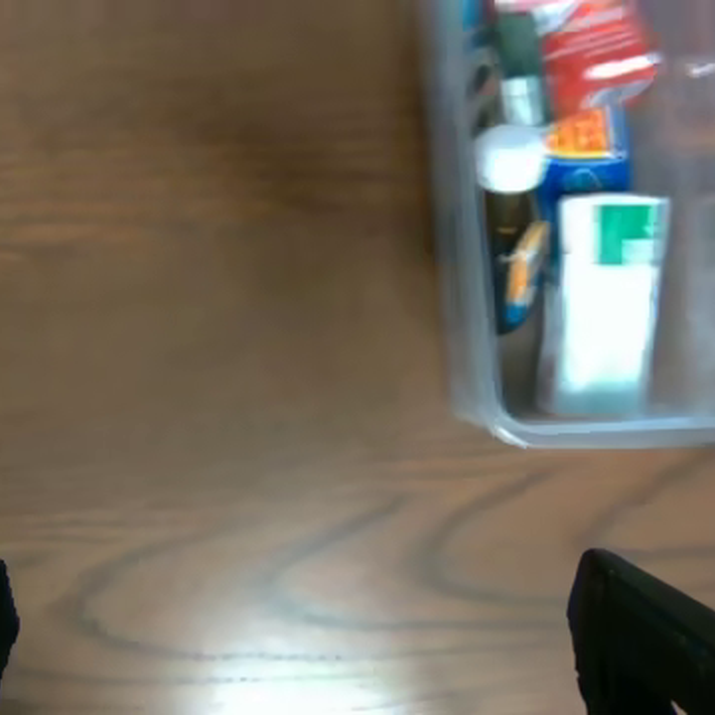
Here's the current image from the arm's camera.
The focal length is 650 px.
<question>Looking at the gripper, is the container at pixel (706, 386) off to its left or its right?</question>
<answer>Right.</answer>
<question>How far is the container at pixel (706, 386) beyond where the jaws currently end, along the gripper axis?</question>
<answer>Approximately 26.9 cm.</answer>
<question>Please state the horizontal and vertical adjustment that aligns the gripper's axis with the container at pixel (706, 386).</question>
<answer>Right: 25.8 cm, down: 11.2 cm.</answer>
